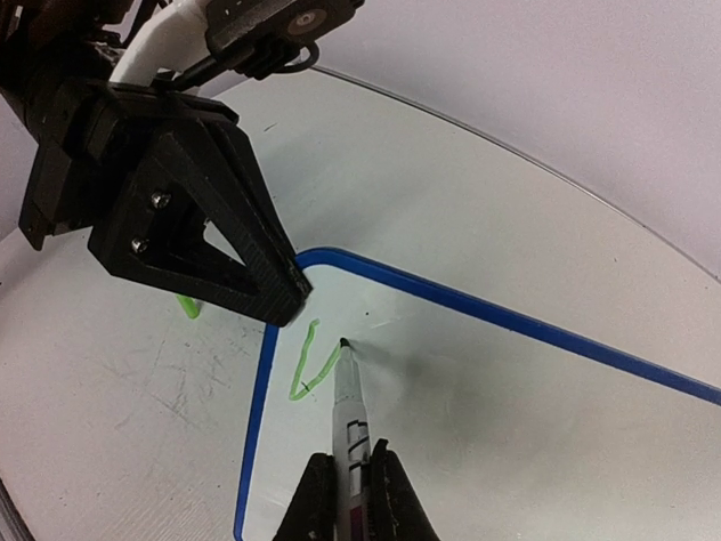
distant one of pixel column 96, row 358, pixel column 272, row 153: Pixel column 272, row 153
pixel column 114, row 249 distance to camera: 127 millimeters
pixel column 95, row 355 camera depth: 302 millimeters
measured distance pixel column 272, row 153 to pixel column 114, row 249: 392 millimeters
